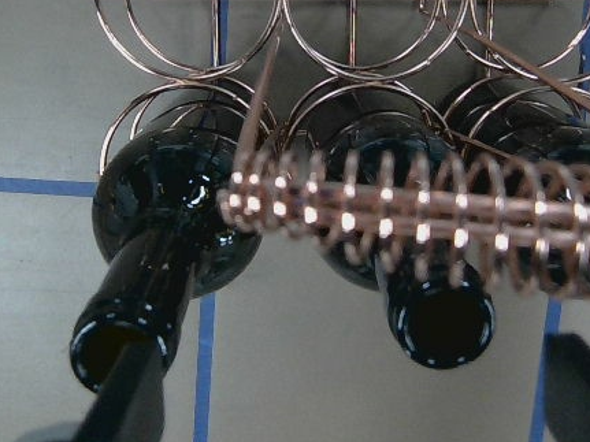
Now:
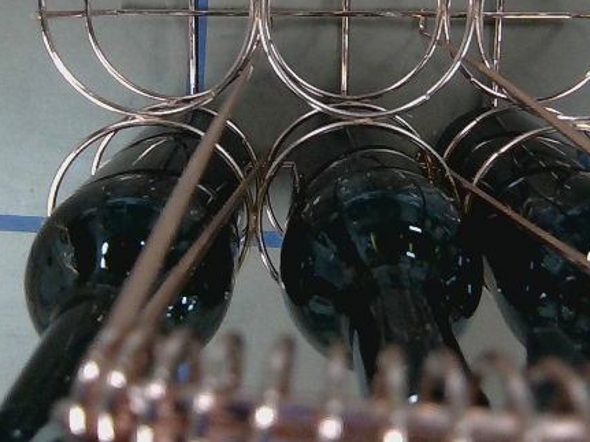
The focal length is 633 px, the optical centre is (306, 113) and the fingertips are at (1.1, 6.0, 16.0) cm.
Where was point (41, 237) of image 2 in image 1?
[105, 180]
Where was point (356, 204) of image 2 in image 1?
[369, 149]
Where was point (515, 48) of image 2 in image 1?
[506, 26]
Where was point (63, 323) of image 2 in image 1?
[131, 247]
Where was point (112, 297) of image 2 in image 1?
[171, 218]
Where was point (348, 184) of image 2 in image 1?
[360, 133]
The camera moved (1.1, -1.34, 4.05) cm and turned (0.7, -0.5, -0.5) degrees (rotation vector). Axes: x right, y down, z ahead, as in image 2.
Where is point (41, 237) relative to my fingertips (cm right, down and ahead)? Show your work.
Same point in image 1: (105, 180)
Lens distortion: small
Corrected for the turn = (105, 180) rotated by (-0.7, 0.5, 0.5) degrees = (110, 186)
Shift in x = 110 − 41 = 69 px
Pixels from centre = 110 − 306 = -196 px
Depth = (focal length × move right − pixels from centre × move ahead) ÷ shift = (633 × 1.1 − (-196) × 4.05) ÷ 69 = (696.3 − (-793.8)) ÷ 69 = 1490.1 ÷ 69 = 21.6 cm
Right of the camera = (x − centre x) × depth ÷ focal length = (41 − 306) × 21.6 ÷ 633 = -9.0 cm
Down from the camera = (y − centre y) × depth ÷ focal length = (237 − 113) × 21.6 ÷ 633 = 4.2 cm
From the fingertips = (right, down, depth) − fingertips = (-9.0, 4.2, 21.6) − (1.1, 6.0, 16.0) = (-10.1, -1.8, 5.6) cm
Would the fingertips close on that exact spot? no
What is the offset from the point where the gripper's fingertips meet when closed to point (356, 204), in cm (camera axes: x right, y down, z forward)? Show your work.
Same point in image 1: (369, 149)
Lens distortion: small
Corrected for the turn = (369, 149) rotated by (-0.7, 0.5, 0.5) degrees = (374, 157)
Shift in y = 157 − 204 = -47 px
Pixels from centre = 157 − 113 = 44 px
Depth = (focal length × move down − pixels from centre × move ahead) ÷ shift = (633 × (-1.34) − 44 × 4.05) ÷ (-47) = (-848.22 − 178.2) ÷ (-47) = -1026.42 ÷ (-47) = 21.8 cm
Right of the camera = (x − centre x) × depth ÷ focal length = (356 − 306) × 21.8 ÷ 633 = 1.7 cm
Down from the camera = (y − centre y) × depth ÷ focal length = (204 − 113) × 21.8 ÷ 633 = 3.1 cm
From the fingertips = (right, down, depth) − fingertips = (1.7, 3.1, 21.8) − (1.1, 6.0, 16.0) = (0.6, -2.9, 5.8) cm
Would the fingertips close on that exact spot? no
